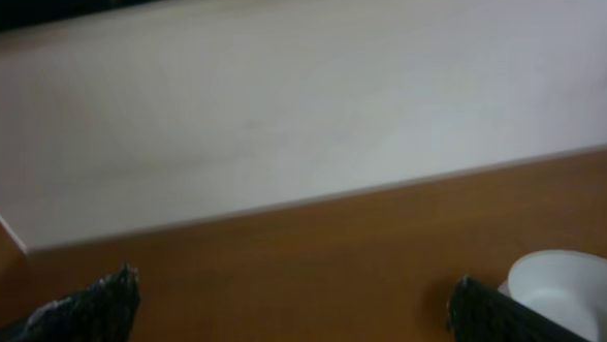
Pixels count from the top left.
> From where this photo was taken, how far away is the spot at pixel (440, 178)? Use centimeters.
66.3 centimeters
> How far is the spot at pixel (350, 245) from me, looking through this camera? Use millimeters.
533 millimeters
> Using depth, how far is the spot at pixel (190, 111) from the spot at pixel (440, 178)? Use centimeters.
48.7 centimeters
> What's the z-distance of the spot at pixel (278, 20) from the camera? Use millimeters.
525 millimeters
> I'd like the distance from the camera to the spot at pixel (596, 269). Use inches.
13.0 inches
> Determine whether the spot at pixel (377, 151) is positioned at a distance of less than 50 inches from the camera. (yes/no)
yes
